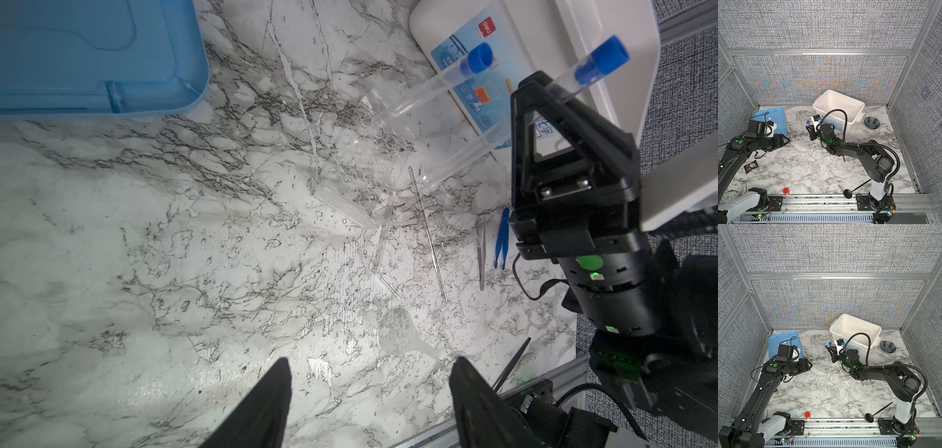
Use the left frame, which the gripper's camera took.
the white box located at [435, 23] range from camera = 31 cm
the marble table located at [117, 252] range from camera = 20 cm
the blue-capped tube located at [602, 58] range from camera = 14 cm
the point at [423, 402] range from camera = 37 cm
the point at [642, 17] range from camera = 36 cm
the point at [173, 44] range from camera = 21 cm
